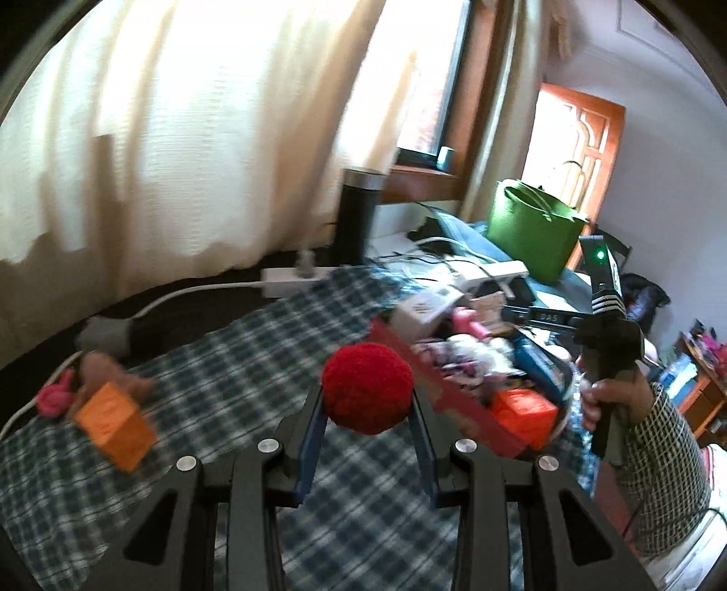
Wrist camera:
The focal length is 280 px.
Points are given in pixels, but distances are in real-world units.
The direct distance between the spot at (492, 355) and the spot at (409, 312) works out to 102 millimetres.
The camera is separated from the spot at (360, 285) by 439 millimetres.
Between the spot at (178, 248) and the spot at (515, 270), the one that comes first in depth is the spot at (178, 248).
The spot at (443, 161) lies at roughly 992 millimetres from the camera.
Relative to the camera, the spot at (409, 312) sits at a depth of 306 millimetres.
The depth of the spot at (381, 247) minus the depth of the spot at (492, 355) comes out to 504 millimetres.
